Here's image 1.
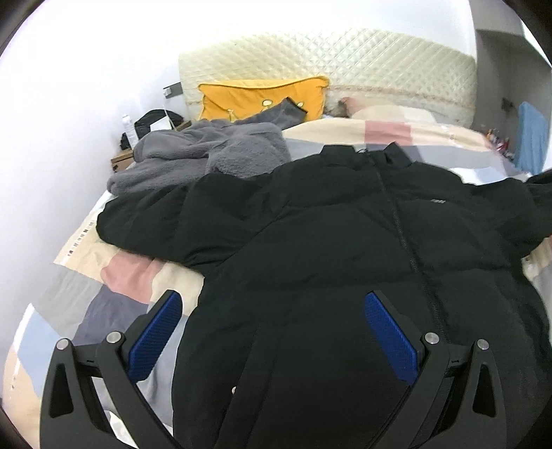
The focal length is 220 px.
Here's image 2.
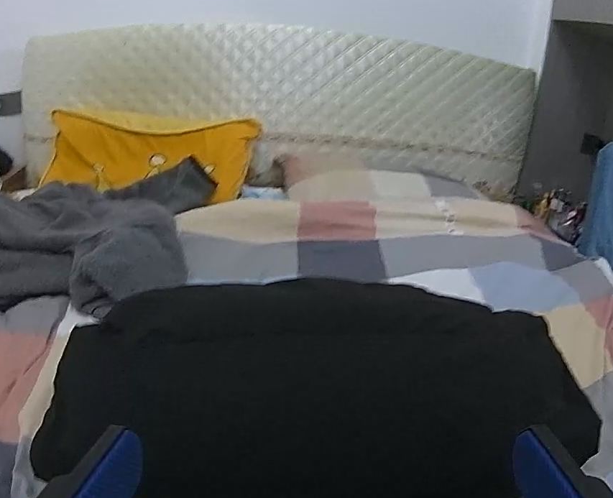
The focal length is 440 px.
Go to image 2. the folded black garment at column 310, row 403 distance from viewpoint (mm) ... 328
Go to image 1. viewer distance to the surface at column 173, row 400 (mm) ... 142
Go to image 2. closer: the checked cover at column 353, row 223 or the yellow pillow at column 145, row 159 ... checked cover
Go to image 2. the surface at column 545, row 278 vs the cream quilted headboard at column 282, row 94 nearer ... surface at column 545, row 278
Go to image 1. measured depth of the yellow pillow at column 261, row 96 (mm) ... 862
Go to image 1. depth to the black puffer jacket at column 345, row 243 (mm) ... 279
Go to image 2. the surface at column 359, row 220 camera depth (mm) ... 1023
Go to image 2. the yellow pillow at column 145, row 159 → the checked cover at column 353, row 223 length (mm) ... 614
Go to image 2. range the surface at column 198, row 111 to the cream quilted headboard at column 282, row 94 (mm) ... 256
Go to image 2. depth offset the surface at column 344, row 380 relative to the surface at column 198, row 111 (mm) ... -931
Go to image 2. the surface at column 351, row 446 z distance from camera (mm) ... 317
